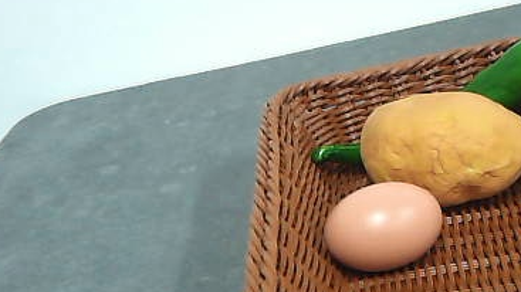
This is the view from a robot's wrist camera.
Query: If this photo were flipped top to bottom, would the green pepper @ <517, 67> appear to the left or right of the pinkish egg @ <384, 224>?
A: right B: left
Result: A
Query: If a person looks straight into the lens, is the green pepper @ <517, 67> on their right side relative to the pinkish egg @ <384, 224>?
A: no B: yes
Result: A
Query: If the robot must leave behind whichever item appears nearer the top of the photo, which of the green pepper @ <517, 67> or the orange-yellow round fruit @ <446, 148> does it take?
A: the orange-yellow round fruit B: the green pepper
Result: A
